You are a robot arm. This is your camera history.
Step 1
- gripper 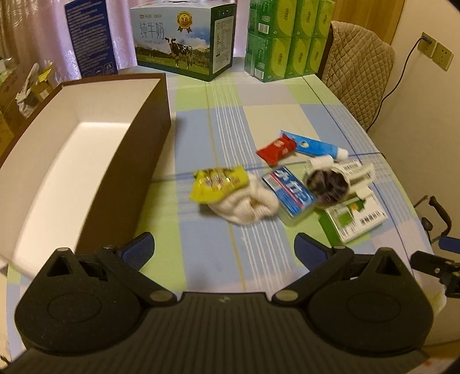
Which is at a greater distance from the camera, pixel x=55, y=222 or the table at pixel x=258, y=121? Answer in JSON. {"value": "table at pixel x=258, y=121"}
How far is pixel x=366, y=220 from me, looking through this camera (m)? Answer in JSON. {"value_m": 0.272}
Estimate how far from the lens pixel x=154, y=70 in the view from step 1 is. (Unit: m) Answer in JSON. {"value_m": 0.549}
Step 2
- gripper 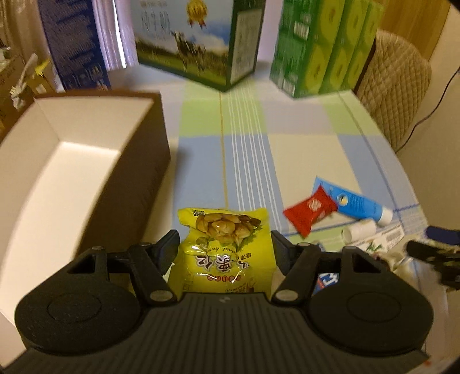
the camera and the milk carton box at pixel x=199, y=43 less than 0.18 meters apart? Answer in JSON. {"value": false}
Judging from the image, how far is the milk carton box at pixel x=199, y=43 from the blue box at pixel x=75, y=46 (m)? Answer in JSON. {"value_m": 0.227}
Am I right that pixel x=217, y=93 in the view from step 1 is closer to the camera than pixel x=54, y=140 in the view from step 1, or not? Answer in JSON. {"value": false}
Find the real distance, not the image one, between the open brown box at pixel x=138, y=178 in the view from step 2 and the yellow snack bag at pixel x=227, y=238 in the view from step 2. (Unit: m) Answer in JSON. {"value_m": 0.117}
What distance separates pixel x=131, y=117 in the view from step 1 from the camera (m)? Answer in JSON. {"value_m": 0.393}
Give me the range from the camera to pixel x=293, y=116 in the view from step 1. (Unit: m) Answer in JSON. {"value_m": 0.451}
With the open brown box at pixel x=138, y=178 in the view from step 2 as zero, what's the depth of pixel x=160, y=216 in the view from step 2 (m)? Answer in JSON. {"value_m": 0.056}
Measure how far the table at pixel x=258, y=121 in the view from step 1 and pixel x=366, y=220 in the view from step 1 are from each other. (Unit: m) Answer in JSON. {"value_m": 0.282}
